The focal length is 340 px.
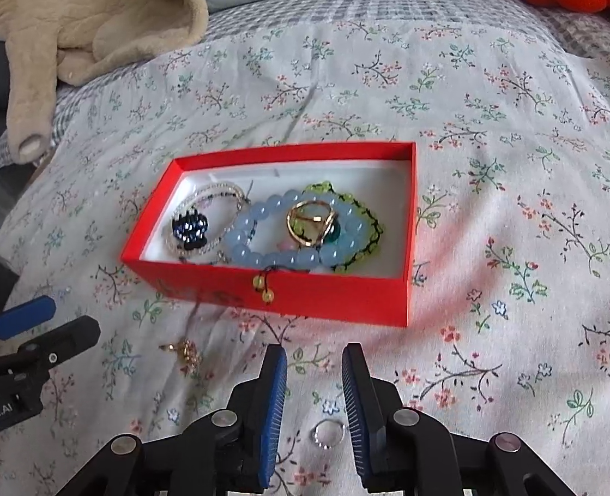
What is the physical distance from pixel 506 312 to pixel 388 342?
7.2 cm

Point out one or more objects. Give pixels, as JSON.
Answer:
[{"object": "silver ring", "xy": [328, 431]}]

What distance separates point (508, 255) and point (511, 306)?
0.118 feet

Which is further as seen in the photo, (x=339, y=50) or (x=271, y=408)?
(x=339, y=50)

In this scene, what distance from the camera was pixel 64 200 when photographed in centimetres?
36.2

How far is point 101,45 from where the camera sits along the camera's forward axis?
0.64 metres

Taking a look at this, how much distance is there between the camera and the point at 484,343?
160 millimetres

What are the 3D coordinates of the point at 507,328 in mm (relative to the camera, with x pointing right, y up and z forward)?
(114, -44, 161)

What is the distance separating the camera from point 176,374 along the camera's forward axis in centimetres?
20.5

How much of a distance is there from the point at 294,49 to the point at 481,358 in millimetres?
397

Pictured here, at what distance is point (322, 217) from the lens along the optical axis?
17.8cm

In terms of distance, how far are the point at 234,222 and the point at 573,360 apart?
22.1 centimetres

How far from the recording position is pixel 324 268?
170mm

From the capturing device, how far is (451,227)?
209 mm

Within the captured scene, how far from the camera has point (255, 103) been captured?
0.38 metres

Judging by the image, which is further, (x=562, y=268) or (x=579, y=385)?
(x=562, y=268)

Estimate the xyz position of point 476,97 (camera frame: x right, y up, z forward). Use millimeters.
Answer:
(179, 162, 297)

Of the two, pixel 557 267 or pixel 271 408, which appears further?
pixel 557 267
